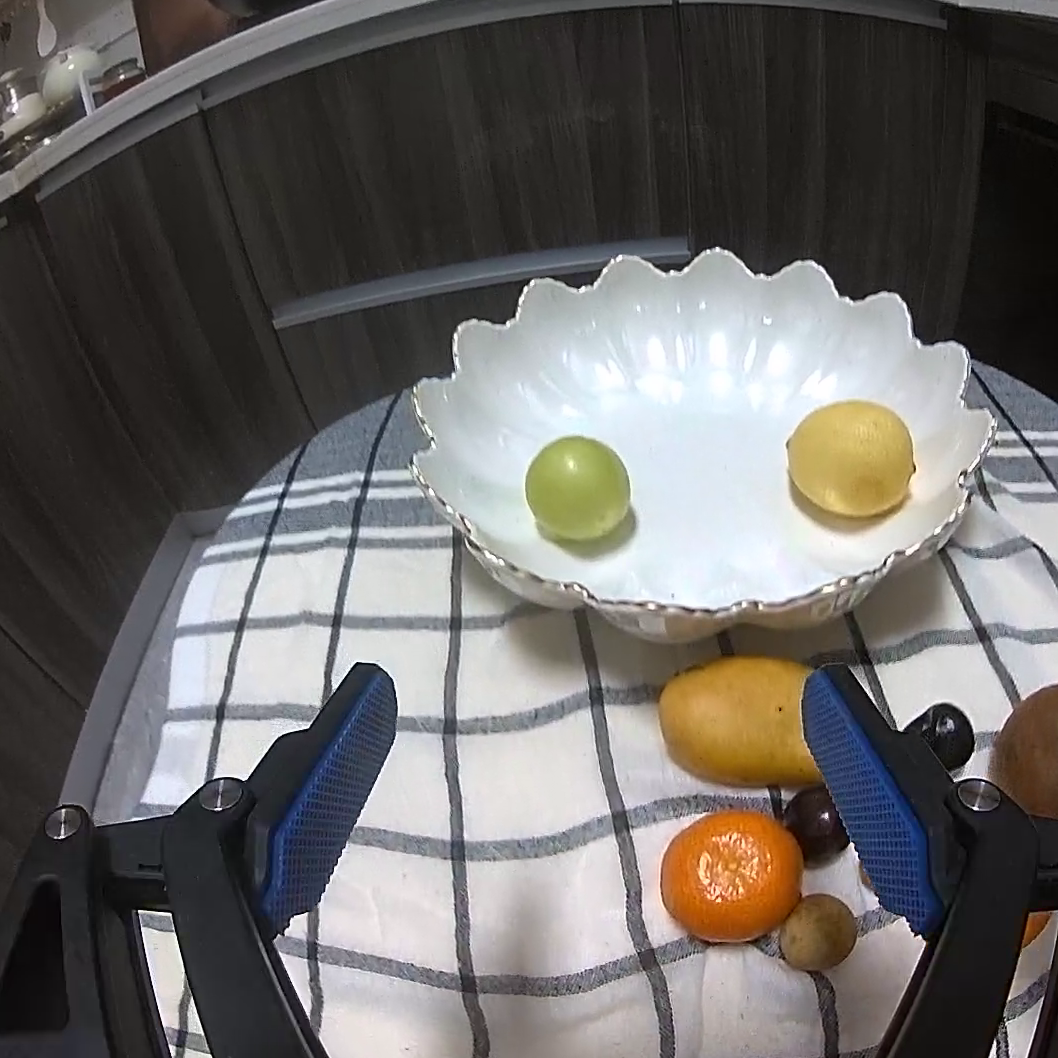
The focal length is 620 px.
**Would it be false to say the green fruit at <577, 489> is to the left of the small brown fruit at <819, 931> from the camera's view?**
No.

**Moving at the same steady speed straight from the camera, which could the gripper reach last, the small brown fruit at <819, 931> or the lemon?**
The lemon.

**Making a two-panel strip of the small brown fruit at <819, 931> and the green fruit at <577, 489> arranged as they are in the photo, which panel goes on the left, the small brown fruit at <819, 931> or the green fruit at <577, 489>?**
The green fruit.

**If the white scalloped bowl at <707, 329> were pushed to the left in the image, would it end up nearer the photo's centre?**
Yes.

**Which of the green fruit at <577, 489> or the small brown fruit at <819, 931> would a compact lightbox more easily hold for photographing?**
The small brown fruit.

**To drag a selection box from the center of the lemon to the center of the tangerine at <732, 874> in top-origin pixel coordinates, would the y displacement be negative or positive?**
Positive.

